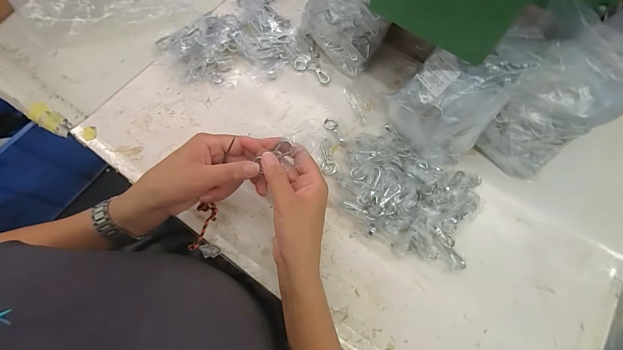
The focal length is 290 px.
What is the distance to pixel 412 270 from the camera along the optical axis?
0.407 m

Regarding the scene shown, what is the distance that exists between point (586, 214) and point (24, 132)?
1384 mm

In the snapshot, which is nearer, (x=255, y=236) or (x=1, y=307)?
(x=1, y=307)

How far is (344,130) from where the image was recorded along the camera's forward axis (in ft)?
1.590

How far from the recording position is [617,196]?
45.5cm

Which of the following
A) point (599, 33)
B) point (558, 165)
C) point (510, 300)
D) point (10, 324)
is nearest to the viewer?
point (10, 324)

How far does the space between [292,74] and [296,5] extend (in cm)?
18.7

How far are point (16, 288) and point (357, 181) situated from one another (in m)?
0.361

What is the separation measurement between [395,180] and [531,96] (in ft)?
0.669

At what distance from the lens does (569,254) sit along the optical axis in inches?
16.67

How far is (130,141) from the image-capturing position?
0.450m

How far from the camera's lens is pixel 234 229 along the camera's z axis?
41.1 centimetres

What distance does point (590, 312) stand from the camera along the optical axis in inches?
15.34

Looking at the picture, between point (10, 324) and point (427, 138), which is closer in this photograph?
point (10, 324)

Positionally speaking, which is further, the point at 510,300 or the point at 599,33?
the point at 510,300

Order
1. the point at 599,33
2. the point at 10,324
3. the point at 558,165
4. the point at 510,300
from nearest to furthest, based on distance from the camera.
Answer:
the point at 10,324 < the point at 599,33 < the point at 510,300 < the point at 558,165

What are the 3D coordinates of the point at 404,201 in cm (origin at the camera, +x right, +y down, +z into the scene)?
(13.1, 3.8, 40.2)

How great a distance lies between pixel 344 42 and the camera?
47.7 cm

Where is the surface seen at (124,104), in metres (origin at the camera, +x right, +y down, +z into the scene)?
(-0.308, -0.117, 0.475)

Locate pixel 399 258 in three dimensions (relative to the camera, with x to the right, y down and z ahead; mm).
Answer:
(125, 120, 410)

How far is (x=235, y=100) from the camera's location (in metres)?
0.493

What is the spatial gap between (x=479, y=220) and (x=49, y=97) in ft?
2.327

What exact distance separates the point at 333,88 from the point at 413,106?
15.7 cm
